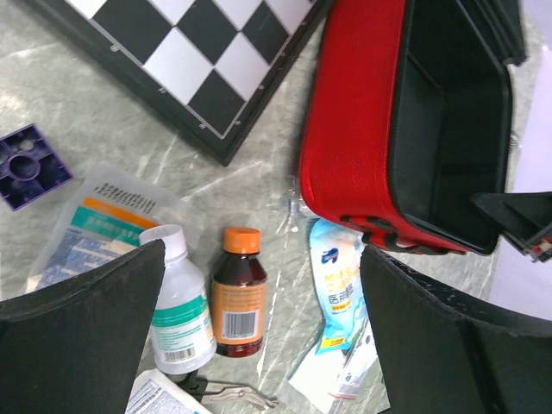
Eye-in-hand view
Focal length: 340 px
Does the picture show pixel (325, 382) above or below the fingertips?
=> Below
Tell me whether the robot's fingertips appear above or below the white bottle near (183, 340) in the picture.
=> Above
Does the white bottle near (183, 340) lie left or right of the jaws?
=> Left
